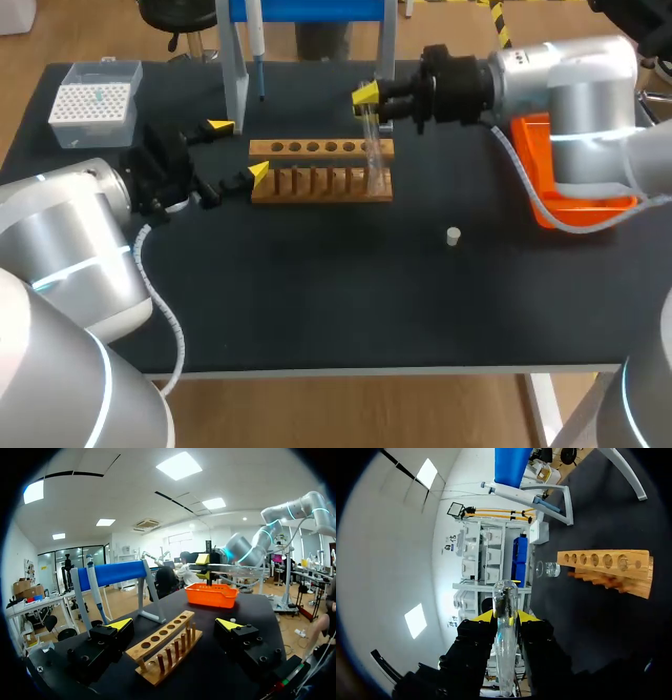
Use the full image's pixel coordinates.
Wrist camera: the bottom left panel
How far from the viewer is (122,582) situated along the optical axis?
4365mm

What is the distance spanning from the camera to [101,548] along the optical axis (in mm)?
4910

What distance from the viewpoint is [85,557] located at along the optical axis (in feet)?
13.78

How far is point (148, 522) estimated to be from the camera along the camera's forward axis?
3815 mm

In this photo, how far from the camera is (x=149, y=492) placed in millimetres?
1895

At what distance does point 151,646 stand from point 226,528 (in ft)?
18.11

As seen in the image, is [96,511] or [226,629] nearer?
[226,629]

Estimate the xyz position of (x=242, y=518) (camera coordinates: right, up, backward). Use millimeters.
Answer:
(2695, 2369, -3246)

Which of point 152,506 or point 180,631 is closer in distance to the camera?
point 180,631

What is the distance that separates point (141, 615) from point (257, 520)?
5.11 metres

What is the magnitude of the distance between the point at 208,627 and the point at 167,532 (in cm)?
573.3

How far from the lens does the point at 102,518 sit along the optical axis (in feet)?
8.54

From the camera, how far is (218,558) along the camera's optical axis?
1.040 ft

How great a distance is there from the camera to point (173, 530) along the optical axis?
5.20 metres

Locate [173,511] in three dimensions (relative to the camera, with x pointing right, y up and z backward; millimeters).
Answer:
(1, 2195, -3144)

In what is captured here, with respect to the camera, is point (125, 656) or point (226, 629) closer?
point (226, 629)

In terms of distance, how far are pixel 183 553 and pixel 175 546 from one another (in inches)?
168.00

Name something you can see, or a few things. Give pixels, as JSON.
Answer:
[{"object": "rack", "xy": [164, 650]}]
